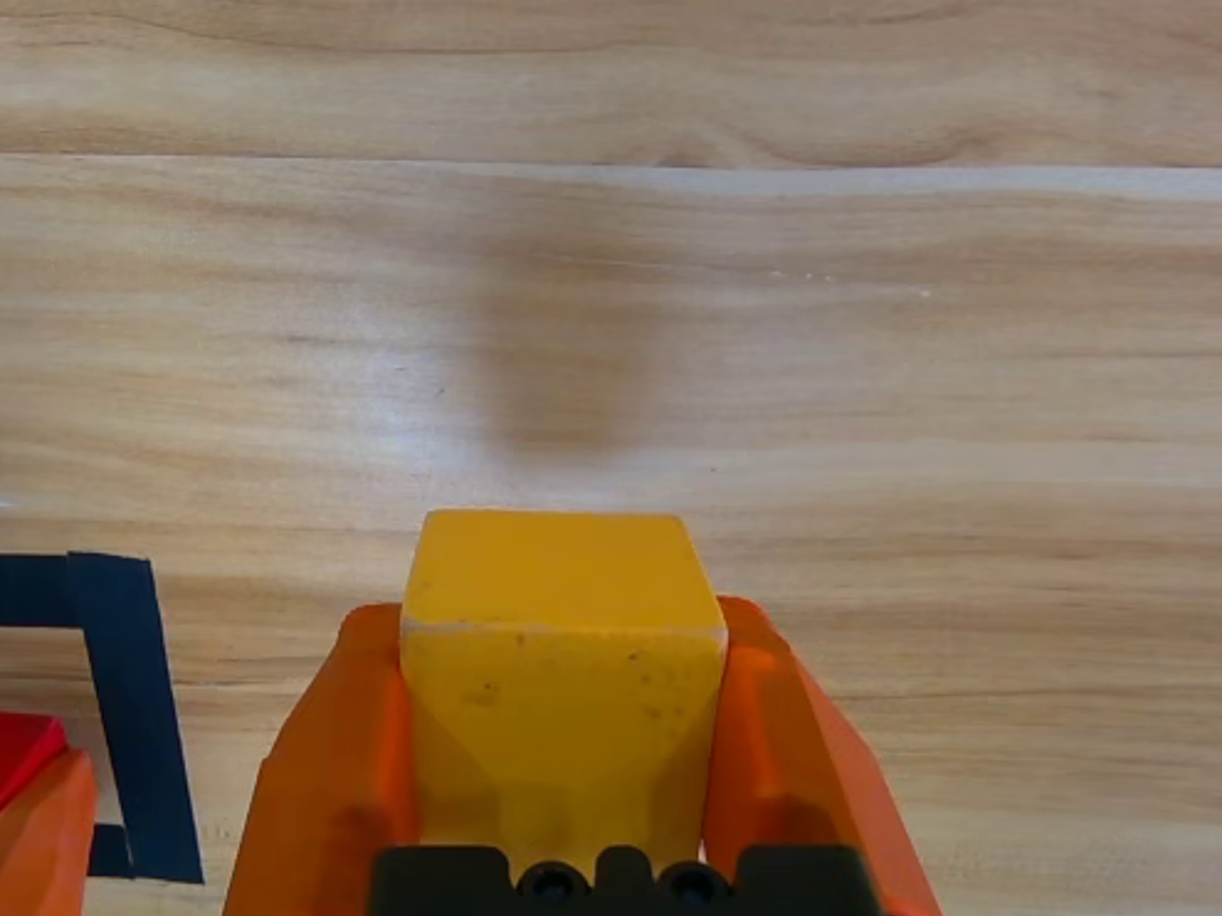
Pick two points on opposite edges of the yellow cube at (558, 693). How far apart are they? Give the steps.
Physical size ≈ 3.8 cm
Edges: (411, 693), (717, 693)
Apparent size = 717 − 411 = 306 px
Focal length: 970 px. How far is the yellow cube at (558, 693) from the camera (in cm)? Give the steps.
Distance from the camera = focal length × physical size ÷ apparent size = 970 × 3.8 ÷ 306 = 12.0 cm
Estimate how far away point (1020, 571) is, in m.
0.219
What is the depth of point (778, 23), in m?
0.171
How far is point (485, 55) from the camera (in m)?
0.175
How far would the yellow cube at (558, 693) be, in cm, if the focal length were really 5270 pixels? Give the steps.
Distance from the camera = focal length × physical size ÷ apparent size = 5270 × 3.8 ÷ 306 = 65.4 cm
